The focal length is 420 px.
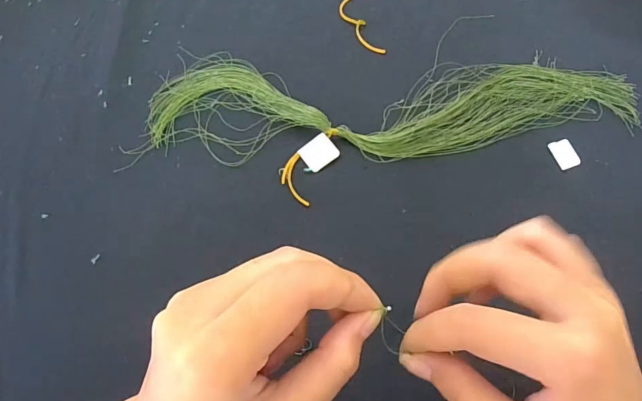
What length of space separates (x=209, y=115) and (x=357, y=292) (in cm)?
18.3

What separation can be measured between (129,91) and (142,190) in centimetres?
9.3

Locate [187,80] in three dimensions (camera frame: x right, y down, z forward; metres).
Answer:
(-0.100, -0.089, 0.292)

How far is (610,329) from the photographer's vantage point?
0.370 ft

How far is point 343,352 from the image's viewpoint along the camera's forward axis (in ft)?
0.46

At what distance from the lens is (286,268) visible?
0.13m

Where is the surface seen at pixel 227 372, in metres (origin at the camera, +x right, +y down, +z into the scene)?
(-0.028, 0.048, 0.111)

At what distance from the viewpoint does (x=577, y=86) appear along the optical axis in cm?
26.9

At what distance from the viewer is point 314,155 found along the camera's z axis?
0.25m

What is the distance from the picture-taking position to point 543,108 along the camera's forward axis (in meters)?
0.26

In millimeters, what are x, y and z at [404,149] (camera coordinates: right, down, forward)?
(51, -31, 252)

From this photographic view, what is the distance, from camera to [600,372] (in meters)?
0.10

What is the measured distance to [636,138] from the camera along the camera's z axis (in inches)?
9.85

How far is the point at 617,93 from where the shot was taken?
0.27m
